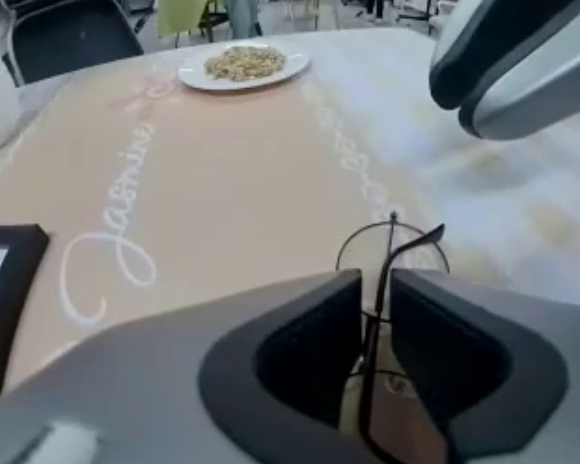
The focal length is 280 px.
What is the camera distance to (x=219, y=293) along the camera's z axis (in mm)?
142

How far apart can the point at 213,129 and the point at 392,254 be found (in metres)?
0.170

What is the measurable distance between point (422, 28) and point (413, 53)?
3.495 metres

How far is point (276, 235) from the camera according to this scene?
0.514 feet

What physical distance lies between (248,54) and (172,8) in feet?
8.819

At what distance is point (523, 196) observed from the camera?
140 mm

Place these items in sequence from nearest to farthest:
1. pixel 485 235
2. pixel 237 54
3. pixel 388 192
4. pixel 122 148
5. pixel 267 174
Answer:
pixel 485 235, pixel 388 192, pixel 267 174, pixel 122 148, pixel 237 54

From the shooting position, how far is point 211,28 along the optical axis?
228.1cm

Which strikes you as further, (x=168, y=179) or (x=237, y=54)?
(x=237, y=54)

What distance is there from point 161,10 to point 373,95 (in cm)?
294.7

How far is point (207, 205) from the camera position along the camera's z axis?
17.4 cm

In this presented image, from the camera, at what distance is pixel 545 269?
113mm

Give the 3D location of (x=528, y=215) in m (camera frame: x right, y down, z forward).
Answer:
(0.140, 0.000, 0.132)

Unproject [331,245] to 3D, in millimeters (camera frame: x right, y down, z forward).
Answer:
(21, 7, 148)

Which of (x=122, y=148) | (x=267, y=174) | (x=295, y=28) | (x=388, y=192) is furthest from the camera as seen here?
(x=295, y=28)

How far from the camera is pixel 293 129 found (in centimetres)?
21.2

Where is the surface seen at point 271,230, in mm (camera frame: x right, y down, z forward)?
(-10, -1, 159)

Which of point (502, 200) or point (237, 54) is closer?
point (502, 200)

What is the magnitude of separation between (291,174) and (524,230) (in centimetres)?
14.8

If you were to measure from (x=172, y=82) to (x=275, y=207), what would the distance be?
0.749 feet

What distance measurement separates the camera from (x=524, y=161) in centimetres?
15.6

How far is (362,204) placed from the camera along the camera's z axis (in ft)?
0.525
